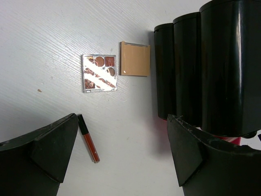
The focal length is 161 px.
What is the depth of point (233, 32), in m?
0.21
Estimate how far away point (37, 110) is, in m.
0.27
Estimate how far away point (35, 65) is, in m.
0.27
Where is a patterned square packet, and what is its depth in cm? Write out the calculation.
Pixel: (99, 73)
Opposite edges: (98, 54), (100, 91)
Size in the image = √((100 − 98)² + (91 − 54)²) = 37 px
Real size ≈ 7.1 cm
Depth = focal length × real size ÷ size in the image = 161 × 7.1 ÷ 37 = 30.9 cm
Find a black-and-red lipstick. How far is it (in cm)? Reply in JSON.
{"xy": [88, 138], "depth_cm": 30.8}
